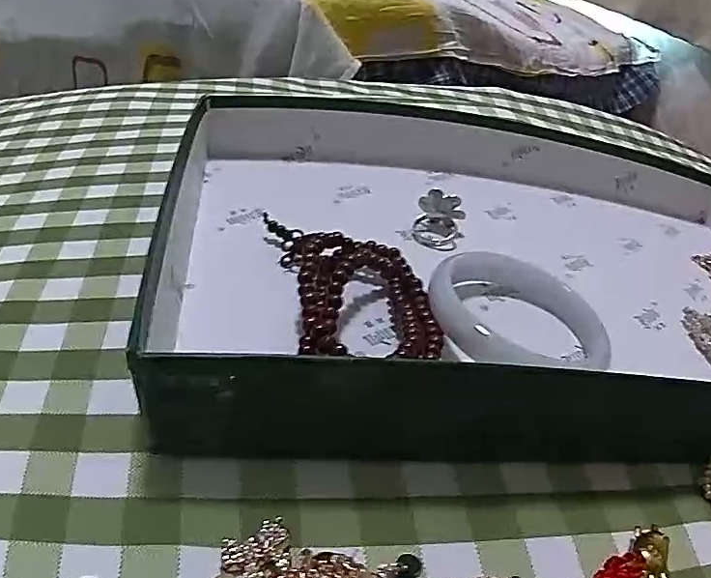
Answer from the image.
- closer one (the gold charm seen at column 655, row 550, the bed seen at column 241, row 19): the gold charm
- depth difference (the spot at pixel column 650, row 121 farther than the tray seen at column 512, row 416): 150.4 cm
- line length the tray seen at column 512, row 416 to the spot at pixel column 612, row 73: 144.2 cm
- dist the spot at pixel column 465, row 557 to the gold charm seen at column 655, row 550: 5.6 cm
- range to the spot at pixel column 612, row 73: 131.3 cm
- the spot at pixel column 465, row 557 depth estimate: 13.1 cm
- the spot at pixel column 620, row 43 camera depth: 140.0 cm
